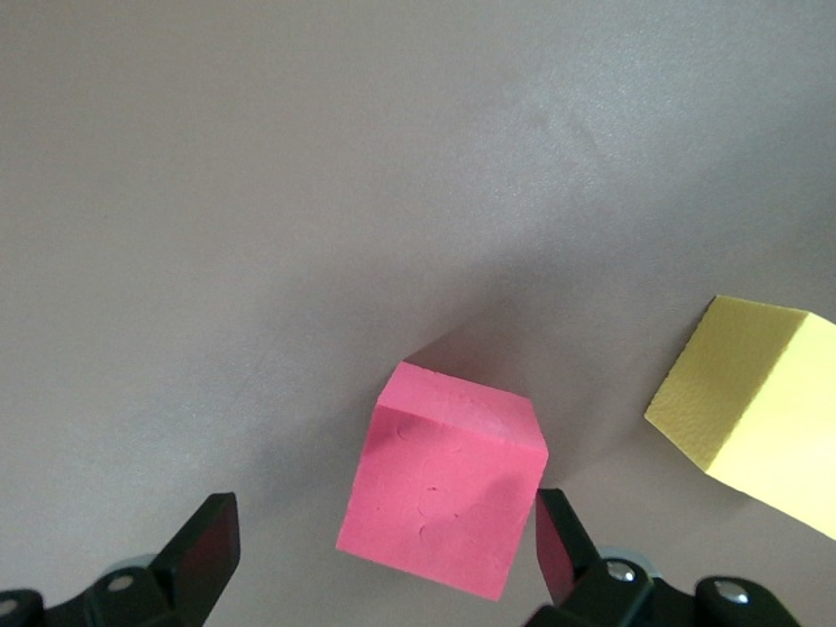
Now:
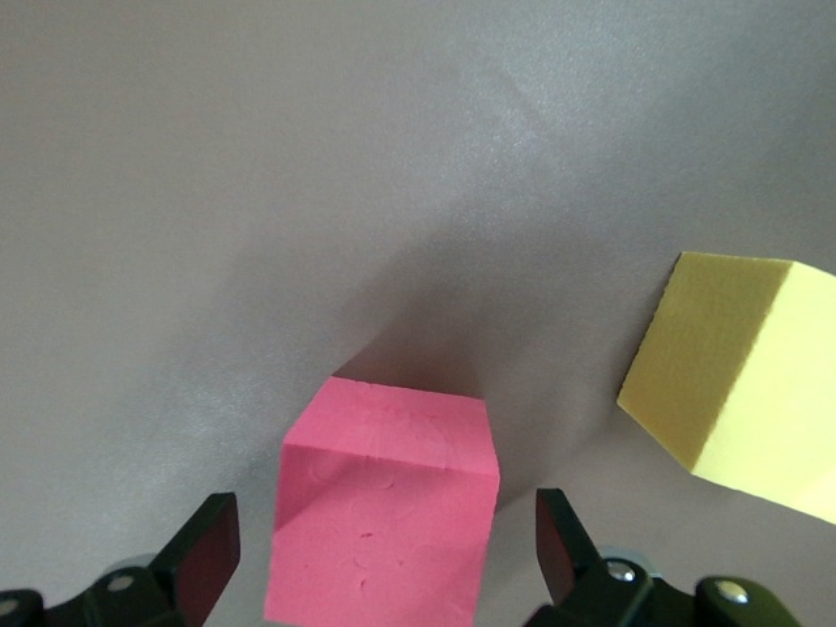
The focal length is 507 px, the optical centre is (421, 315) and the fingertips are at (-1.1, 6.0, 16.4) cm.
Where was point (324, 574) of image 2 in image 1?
[392, 516]
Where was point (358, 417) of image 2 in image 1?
[430, 395]
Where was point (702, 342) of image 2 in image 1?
[725, 370]
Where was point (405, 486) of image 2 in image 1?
[470, 452]
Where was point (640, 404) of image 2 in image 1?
[665, 418]
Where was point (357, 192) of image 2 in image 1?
[447, 210]
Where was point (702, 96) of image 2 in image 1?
[750, 166]
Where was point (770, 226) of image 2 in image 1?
[795, 283]
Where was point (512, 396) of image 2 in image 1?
[554, 399]
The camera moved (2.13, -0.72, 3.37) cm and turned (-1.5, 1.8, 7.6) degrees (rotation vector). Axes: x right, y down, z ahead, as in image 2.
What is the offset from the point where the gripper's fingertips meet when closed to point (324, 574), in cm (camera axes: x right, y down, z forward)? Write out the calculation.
Same point in image 1: (392, 516)
Lens distortion: small
Without the rotation = (392, 516) rotated by (1.5, -1.8, -7.6) degrees = (402, 504)
Disparity in x = 402 - 324 = 78 px
Pixels from centre = 402 - 421 = -19 px
Depth = (focal length * move right - pixels from centre * move ahead) / disparity = (507 * 2.13 - (-19) * 3.37) / 78 = (1079.91 - (-64.03)) / 78 = 1143.94 / 78 = 14.7 cm
Right of the camera = (x - centre x) * depth / focal length = (324 - 421) * 14.7 / 507 = -2.8 cm
Down from the camera = (y - centre y) * depth / focal length = (574 - 315) * 14.7 / 507 = 7.5 cm
Offset = (right, down, depth) - fingertips = (-2.8, 7.5, 14.7) - (-1.1, 6.0, 16.4) = (-1.7, 1.5, -1.7) cm
Would closing now pinch that exact spot? maybe
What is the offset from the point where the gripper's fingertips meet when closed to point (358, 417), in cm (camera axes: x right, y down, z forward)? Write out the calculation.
Same point in image 1: (430, 395)
Lens distortion: small
Without the rotation = (430, 395) rotated by (1.5, -1.8, -7.6) degrees = (424, 381)
Disparity in x = 424 - 358 = 66 px
Pixels from centre = 424 - 421 = 3 px
Depth = (focal length * move right - pixels from centre * move ahead) / disparity = (507 * 2.13 - 3 * 3.37) / 66 = (1079.91 - 10.11) / 66 = 1069.8 / 66 = 16.2 cm
Right of the camera = (x - centre x) * depth / focal length = (358 - 421) * 16.2 / 507 = -2.0 cm
Down from the camera = (y - centre y) * depth / focal length = (417 - 315) * 16.2 / 507 = 3.3 cm
Offset = (right, down, depth) - fingertips = (-2.0, 3.3, 16.2) - (-1.1, 6.0, 16.4) = (-0.9, -2.7, -0.2) cm
Would closing now pinch that exact spot? no
